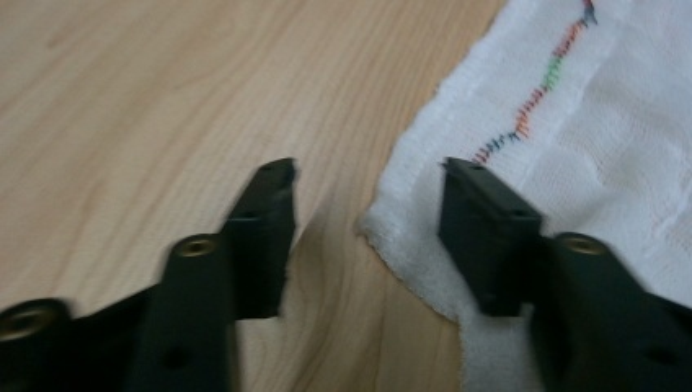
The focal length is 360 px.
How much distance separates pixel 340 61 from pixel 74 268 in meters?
0.12

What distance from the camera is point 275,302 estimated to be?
81mm

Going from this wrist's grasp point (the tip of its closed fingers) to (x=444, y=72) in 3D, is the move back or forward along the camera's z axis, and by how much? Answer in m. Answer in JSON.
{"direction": "forward", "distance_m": 0.026}

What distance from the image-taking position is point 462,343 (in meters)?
0.10

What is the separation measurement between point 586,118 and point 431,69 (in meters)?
0.06

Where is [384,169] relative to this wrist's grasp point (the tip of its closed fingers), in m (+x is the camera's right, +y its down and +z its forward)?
(0.003, -0.011, 0.011)

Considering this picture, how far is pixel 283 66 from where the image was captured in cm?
14.1

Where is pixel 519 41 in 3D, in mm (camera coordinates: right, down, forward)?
(70, -63, 143)

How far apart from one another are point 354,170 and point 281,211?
4.5 cm

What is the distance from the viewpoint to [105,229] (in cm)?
11.6

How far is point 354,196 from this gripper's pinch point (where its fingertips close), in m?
0.01

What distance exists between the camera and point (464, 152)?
0.12m

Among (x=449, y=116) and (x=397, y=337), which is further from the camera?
(x=449, y=116)

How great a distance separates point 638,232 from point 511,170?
0.04 meters

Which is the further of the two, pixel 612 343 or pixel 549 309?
pixel 549 309

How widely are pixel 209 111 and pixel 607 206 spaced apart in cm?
14.2

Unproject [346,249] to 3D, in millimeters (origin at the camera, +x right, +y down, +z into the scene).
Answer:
(0, 17, 112)

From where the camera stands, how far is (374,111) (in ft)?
0.43

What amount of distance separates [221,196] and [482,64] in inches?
4.34

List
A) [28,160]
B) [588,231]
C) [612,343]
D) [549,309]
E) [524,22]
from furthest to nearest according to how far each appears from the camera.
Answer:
[524,22], [28,160], [588,231], [549,309], [612,343]

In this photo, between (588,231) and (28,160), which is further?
(28,160)

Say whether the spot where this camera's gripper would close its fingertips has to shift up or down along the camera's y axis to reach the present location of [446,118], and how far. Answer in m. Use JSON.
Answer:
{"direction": "up", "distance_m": 0.030}

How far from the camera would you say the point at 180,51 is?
145mm

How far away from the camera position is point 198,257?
0.07 meters

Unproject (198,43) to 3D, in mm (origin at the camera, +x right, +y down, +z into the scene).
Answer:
(-61, -64, 146)

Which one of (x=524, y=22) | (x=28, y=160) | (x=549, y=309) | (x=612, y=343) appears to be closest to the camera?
(x=612, y=343)

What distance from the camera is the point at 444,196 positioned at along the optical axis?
0.10 m
